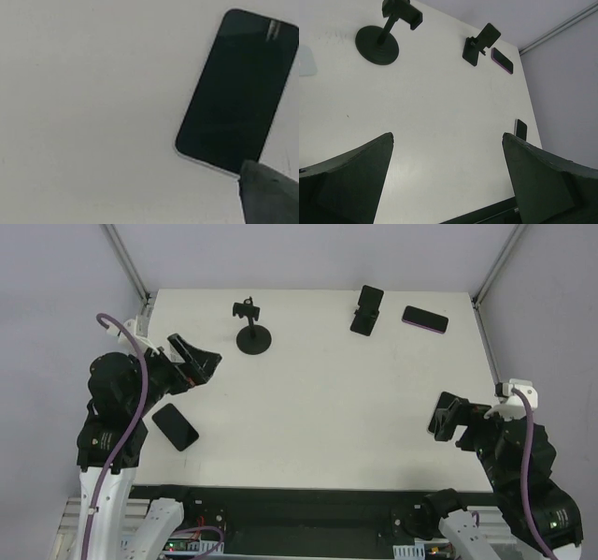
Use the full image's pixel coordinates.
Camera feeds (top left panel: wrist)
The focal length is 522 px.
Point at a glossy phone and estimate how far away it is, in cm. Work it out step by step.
Location: (239, 108)
Edge pixels: (200, 76), (278, 105)
Size in pixels = √((278 - 200)² + (105 - 76)²) = 83 px
Physical size ≈ 6.9 cm
Distance from the camera = focal length · physical size / size in pixels = 522 · 6.9 / 83 = 43.4 cm
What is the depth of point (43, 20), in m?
0.499
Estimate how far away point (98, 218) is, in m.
0.427
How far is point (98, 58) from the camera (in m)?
0.478
